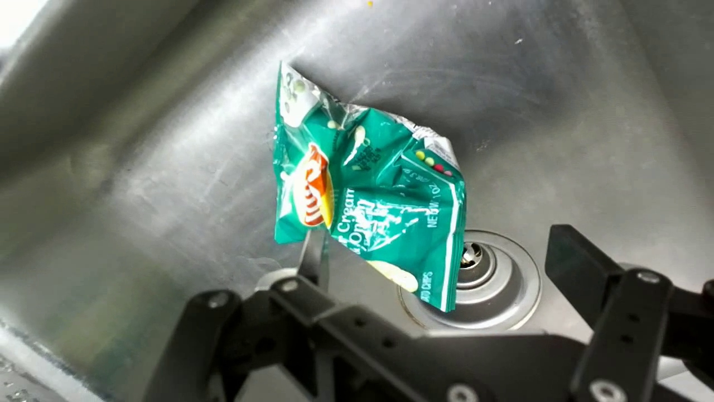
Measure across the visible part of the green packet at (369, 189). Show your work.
Actual size ≈ 12.5 cm
Opposite edges: (274, 150), (463, 228)
Size in pixels = √((463 − 274)² + (228 − 150)²) = 204 px
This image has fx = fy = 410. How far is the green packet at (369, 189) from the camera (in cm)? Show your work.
Distance from the camera = focal length × actual size / size in pixels = 410 × 12.5 / 204 = 25.1 cm
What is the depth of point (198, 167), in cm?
30.5
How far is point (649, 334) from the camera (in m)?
0.083
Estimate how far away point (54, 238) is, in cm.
26.3
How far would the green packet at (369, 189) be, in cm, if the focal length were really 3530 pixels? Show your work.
Distance from the camera = focal length × actual size / size in pixels = 3530 × 12.5 / 204 = 216.3 cm
